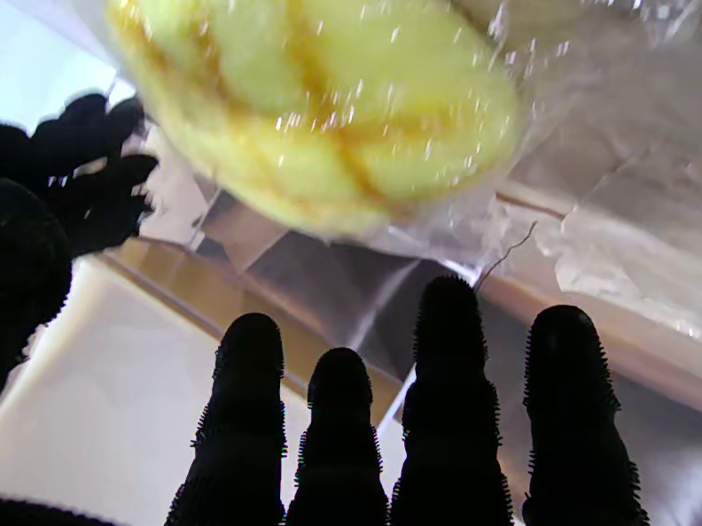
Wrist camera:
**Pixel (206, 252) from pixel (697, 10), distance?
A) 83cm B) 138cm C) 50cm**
A)

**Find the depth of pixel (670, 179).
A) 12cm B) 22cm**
A)

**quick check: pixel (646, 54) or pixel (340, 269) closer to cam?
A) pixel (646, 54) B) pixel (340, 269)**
A)

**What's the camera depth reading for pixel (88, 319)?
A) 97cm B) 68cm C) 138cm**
A)

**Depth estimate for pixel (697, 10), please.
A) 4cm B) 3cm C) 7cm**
C)

